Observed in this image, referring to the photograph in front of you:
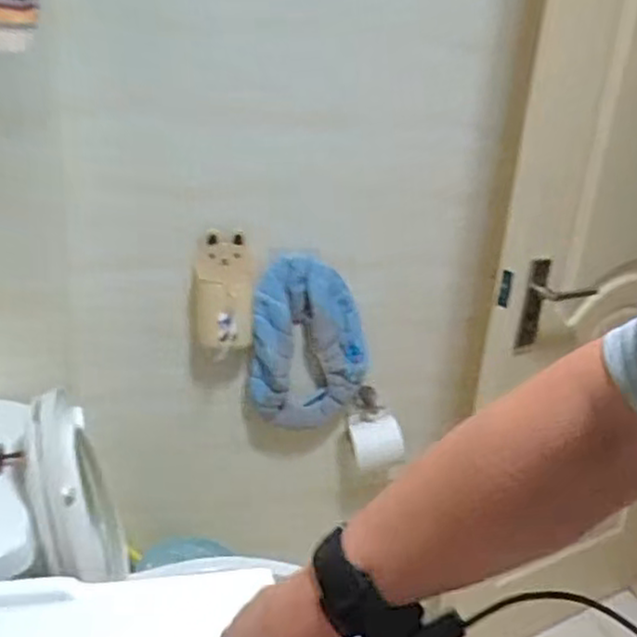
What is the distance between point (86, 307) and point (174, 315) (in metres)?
0.196

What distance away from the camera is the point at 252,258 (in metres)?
1.495

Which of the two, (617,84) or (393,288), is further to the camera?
(393,288)

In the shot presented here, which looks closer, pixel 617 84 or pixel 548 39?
pixel 548 39

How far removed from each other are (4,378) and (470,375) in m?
1.031

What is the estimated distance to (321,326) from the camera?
5.174 ft

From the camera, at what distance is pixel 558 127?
1.201m

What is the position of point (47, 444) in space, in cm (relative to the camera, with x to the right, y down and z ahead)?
(-37.3, 17.4, 96.6)

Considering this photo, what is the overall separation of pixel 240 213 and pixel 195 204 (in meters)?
0.091

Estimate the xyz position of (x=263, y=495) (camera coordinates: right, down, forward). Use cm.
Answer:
(-12.9, 41.3, 164.2)

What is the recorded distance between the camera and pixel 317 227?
5.037ft

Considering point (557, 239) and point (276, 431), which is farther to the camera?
point (276, 431)

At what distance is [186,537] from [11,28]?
4.056ft

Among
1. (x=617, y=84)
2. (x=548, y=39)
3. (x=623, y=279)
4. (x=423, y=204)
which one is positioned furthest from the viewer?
(x=423, y=204)

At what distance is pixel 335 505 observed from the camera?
1.703 m

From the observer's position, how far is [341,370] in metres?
1.609

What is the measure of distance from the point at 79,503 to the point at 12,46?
0.602 metres

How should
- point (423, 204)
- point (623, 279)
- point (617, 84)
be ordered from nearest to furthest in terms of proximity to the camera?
point (617, 84) → point (623, 279) → point (423, 204)

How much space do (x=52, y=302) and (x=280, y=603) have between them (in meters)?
1.069

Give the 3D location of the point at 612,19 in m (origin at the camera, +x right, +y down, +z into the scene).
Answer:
(0.464, -0.472, 1.149)

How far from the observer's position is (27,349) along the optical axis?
1.338 m

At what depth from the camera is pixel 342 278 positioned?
1.573 metres

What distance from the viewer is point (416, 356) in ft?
5.463
